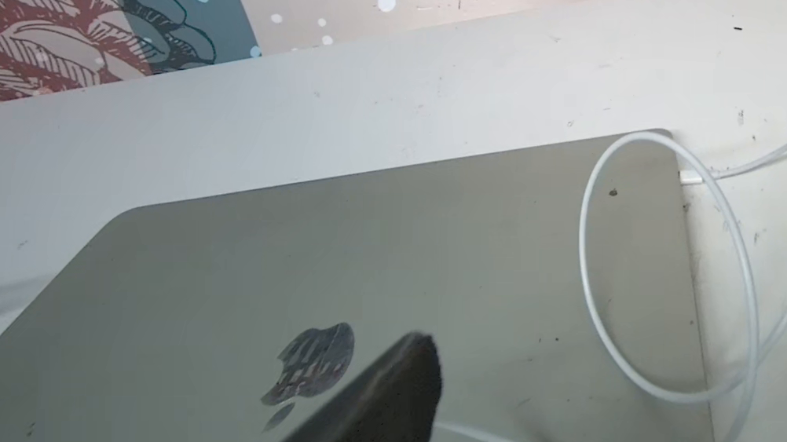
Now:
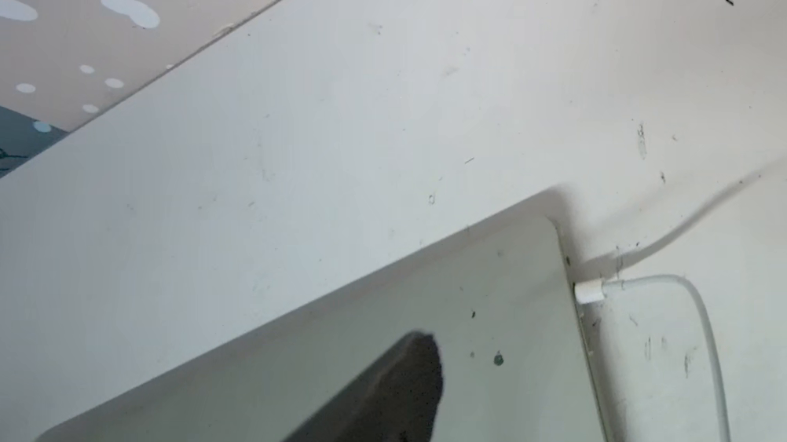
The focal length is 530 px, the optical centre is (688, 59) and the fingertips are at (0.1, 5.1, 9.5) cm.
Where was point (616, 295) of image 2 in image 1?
[707, 187]
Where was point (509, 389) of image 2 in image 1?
[616, 213]
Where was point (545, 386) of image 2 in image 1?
[644, 218]
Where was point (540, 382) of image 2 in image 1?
[641, 214]
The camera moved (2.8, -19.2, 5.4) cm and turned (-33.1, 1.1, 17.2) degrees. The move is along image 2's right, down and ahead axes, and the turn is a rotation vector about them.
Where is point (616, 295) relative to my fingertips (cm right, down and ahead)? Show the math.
In image 1: (707, 187)
Lens distortion: small
Corrected for the turn = (707, 187) rotated by (33.1, -1.1, -17.2) degrees = (687, -135)
Parallax in y = -135 - 295 = -430 px
Pixels from centre = -135 - 59 = -194 px
Depth = (focal length * move down - pixels from centre * move ahead) / parallax = (530 * (-19.2) - (-194) * 5.4) / (-430) = (-10176 - (-1047.6)) / (-430) = -9128.4 / (-430) = 21.2 cm
Right of the camera ~ -2.9 cm
Down from the camera ~ 8.9 cm
Offset = (right, down, depth) - fingertips = (-2.9, 8.9, 21.2) - (0.1, 5.1, 9.5) = (-3.0, 3.8, 11.7) cm
Between the fingers? no
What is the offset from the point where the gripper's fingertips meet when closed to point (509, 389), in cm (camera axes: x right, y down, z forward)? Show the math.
In image 1: (616, 213)
Lens distortion: small
Corrected for the turn = (616, 213) rotated by (33.1, -1.1, -17.2) degrees = (608, -81)
Parallax in y = -81 - 389 = -470 px
Pixels from centre = -81 - 59 = -140 px
Depth = (focal length * move down - pixels from centre * move ahead) / parallax = (530 * (-19.2) - (-140) * 5.4) / (-470) = (-10176 - (-756)) / (-470) = -9420 / (-470) = 20.0 cm
Right of the camera ~ -6.8 cm
Down from the camera ~ 11.6 cm
Offset = (right, down, depth) - fingertips = (-6.8, 11.6, 20.0) - (0.1, 5.1, 9.5) = (-6.9, 6.5, 10.5) cm
Between the fingers? no
